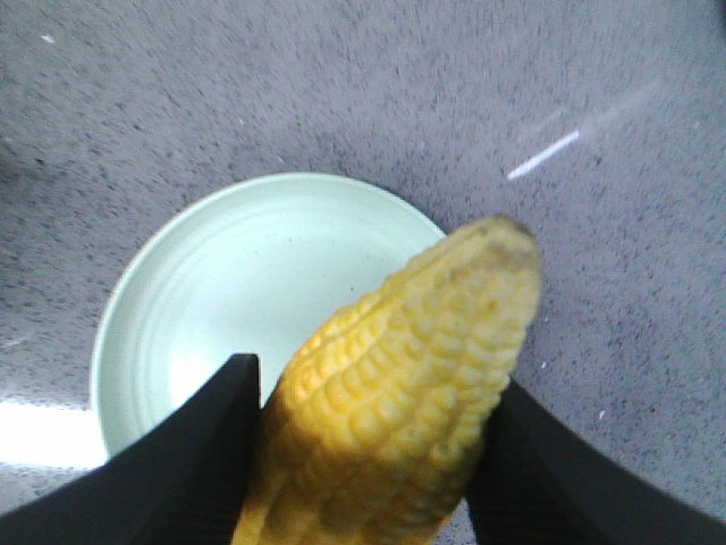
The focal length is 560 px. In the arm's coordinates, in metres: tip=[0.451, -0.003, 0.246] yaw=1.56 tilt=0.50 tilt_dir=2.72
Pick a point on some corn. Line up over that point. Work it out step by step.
Corn: pixel (377, 411)
Where the gripper would land: (368, 396)
Gap right in the picture ~ -0.005 m
Gap up in the picture ~ 0.002 m
Picture right, in the arm's axes = (cos(yaw), sin(yaw)) = (cos(1.56), sin(1.56)) = (0.011, 1.000)
Picture up, in the arm's axes = (-sin(yaw), cos(yaw)) = (-1.000, 0.011)
Move = gap right * picture right + gap up * picture up = -0.005 * (0.011, 1.000) + 0.002 * (-1.000, 0.011) = (-0.002, -0.005) m
Goal = tip + move = (0.451, -0.003) + (-0.002, -0.005) = (0.449, -0.008) m
Distance to move = sqrt((-0.002)**2 + (-0.005)**2) = 0.005 m
Lined up to begin with (within 0.02 m)? 0.005 < 0.02, so yes
